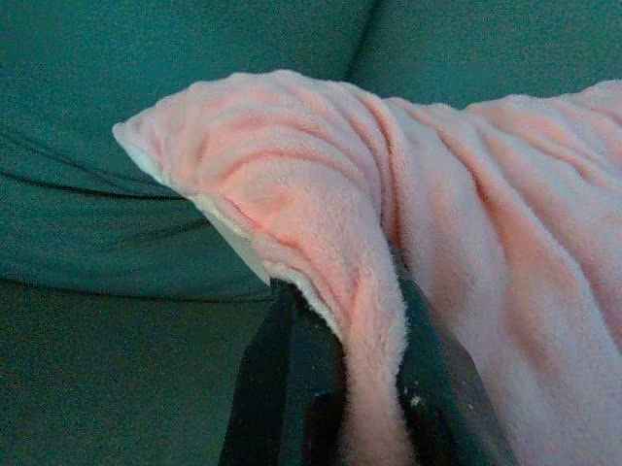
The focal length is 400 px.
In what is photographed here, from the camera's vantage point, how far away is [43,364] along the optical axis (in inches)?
16.94

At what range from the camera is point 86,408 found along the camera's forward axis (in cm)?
41.5

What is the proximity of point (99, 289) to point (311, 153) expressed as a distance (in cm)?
51.5

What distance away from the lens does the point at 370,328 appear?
6.2 centimetres

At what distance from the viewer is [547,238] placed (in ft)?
0.335

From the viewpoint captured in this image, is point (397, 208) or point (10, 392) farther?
point (10, 392)

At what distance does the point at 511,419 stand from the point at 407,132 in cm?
8.5

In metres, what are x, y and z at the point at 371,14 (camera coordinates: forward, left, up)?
(0.449, -0.061, 0.251)

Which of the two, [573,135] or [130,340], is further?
[130,340]

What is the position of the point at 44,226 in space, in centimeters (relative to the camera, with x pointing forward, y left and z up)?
(46.7, 32.4, 1.0)

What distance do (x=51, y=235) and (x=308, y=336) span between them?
520 mm

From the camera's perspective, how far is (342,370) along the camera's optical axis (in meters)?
0.061

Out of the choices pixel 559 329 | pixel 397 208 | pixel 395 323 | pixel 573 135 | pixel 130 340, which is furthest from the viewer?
pixel 130 340

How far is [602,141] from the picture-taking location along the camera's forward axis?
0.144 meters

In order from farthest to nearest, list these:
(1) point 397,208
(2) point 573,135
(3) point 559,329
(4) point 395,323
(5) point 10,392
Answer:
1. (5) point 10,392
2. (2) point 573,135
3. (1) point 397,208
4. (3) point 559,329
5. (4) point 395,323

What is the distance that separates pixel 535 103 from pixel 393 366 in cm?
14.9

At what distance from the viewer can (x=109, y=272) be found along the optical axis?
51.1cm

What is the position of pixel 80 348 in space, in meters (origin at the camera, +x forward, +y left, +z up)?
(0.456, 0.275, -0.131)

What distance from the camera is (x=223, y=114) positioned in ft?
0.379

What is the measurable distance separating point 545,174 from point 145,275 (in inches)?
20.03

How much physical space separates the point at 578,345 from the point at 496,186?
5.0 centimetres

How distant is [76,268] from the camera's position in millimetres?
497

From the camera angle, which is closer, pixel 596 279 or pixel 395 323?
pixel 395 323
